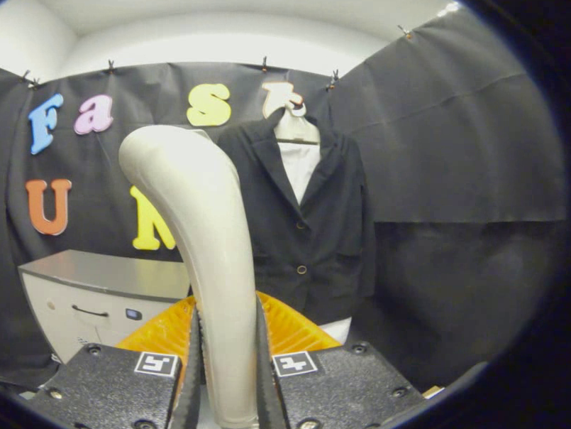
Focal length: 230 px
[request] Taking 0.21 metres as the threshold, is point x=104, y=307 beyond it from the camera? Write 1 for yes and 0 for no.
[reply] 1
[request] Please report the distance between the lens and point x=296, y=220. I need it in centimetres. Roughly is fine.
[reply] Roughly 55 centimetres.
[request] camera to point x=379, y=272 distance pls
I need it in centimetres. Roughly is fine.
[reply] Roughly 77 centimetres.
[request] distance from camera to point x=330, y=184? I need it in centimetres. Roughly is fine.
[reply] Roughly 58 centimetres.
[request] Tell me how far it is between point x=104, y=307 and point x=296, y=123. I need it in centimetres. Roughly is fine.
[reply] Roughly 76 centimetres.
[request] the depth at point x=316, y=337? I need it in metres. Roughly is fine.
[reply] Roughly 0.09 metres.
